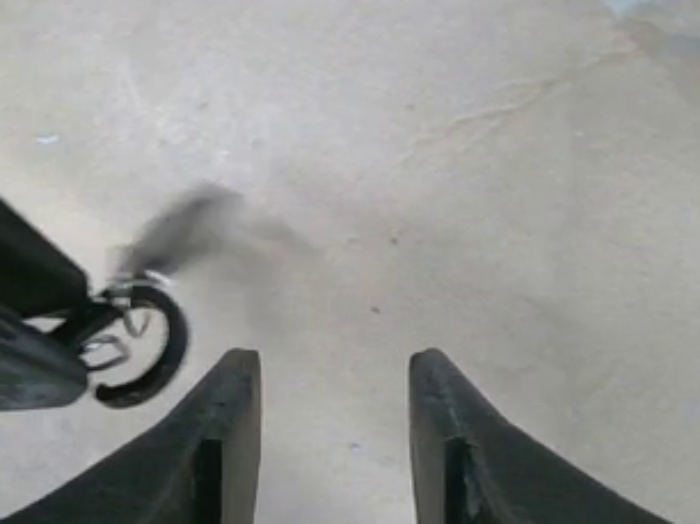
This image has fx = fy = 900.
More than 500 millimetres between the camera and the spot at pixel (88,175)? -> No
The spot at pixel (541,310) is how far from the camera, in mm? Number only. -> 218
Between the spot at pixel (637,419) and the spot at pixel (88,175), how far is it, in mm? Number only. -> 153
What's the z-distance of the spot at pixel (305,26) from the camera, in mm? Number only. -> 234
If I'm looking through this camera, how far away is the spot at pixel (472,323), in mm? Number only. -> 220
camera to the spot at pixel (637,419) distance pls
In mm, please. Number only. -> 212
